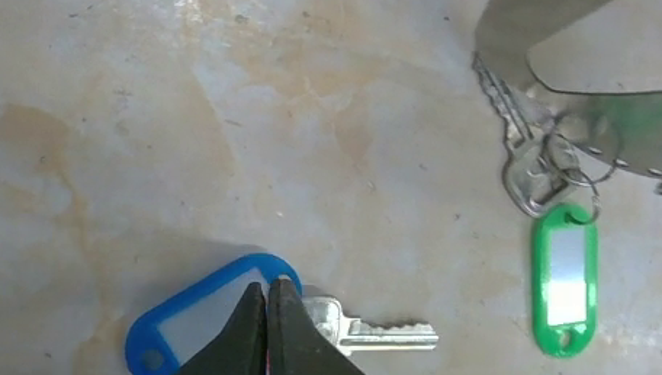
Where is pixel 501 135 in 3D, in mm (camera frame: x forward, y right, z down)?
(196, 51, -15)

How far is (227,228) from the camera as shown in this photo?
0.165m

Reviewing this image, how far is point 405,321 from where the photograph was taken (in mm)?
185

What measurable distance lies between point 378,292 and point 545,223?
0.058 m

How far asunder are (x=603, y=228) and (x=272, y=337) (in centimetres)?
14.1

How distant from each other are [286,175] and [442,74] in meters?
0.056

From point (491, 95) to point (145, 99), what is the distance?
10.2 centimetres

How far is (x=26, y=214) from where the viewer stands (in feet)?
0.483

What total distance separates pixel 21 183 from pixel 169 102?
0.137 ft

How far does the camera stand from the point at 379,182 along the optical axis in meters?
0.181

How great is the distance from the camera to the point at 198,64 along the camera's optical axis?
0.162m

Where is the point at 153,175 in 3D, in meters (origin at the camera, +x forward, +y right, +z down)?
(0.158, -0.046, -0.003)

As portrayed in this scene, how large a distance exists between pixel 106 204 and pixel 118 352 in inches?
1.51

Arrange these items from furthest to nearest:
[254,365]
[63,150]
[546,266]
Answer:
[546,266] > [63,150] > [254,365]

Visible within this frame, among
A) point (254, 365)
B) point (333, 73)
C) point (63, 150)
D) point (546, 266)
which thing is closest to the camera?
point (254, 365)

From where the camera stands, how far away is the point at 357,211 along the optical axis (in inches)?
7.05

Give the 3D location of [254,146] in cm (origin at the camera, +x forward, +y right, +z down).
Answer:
(16.8, -2.1, -1.1)

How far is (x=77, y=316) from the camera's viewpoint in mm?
152

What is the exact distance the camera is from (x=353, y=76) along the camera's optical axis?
0.178 metres

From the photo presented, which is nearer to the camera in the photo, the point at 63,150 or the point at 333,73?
the point at 63,150

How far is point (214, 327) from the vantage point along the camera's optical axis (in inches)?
6.39

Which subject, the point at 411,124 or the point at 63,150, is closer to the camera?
the point at 63,150
